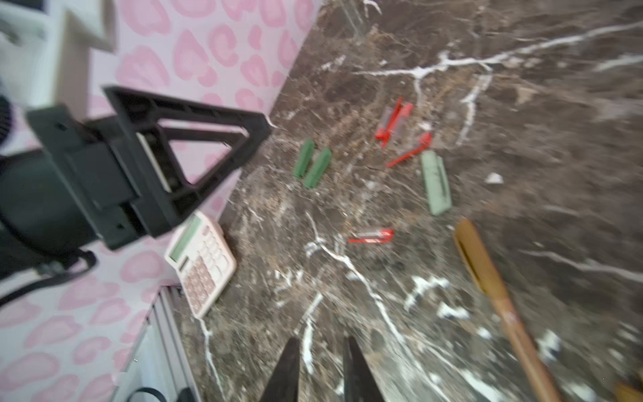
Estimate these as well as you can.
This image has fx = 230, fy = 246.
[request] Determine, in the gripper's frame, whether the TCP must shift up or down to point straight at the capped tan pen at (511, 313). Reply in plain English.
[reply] For pointing at the capped tan pen at (511, 313), the required vertical shift in the gripper's own frame is down.
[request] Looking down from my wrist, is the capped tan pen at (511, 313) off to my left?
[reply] nope
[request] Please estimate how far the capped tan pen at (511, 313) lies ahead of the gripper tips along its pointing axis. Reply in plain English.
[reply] The forward distance from the fingertips along the tool axis to the capped tan pen at (511, 313) is 46 mm.
